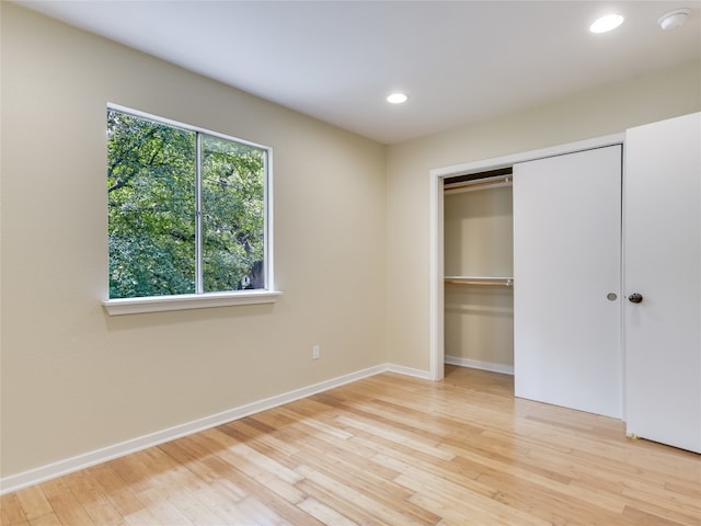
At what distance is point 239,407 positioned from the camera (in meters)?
3.02

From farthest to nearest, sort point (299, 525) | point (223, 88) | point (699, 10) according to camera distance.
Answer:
point (223, 88)
point (699, 10)
point (299, 525)

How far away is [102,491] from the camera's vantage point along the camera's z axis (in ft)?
6.60

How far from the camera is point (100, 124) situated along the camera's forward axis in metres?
2.35

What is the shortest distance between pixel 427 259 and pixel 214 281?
219 cm

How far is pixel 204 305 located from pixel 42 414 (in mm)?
1059

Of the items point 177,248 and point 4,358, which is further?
point 177,248

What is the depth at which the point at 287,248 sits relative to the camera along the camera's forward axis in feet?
11.2

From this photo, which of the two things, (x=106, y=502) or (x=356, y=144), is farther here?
(x=356, y=144)

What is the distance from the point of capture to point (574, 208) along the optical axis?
320 cm

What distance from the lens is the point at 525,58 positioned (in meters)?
2.60

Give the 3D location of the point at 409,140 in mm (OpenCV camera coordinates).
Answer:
(643, -1341, 4273)

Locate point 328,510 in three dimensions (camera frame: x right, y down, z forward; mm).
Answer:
(-107, 1173, 1848)

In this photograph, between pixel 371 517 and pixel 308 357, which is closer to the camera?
pixel 371 517

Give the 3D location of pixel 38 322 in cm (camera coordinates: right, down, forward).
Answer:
(-169, 32, 212)

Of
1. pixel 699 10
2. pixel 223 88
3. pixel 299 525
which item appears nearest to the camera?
pixel 299 525

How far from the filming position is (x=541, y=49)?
2.49 m

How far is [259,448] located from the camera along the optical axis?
2.48m

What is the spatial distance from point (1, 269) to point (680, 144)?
13.1 feet

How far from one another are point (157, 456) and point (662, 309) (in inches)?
130

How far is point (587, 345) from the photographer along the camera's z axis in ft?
10.3

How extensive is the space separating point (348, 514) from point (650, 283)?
7.74ft

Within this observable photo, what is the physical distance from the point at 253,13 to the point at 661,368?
129 inches
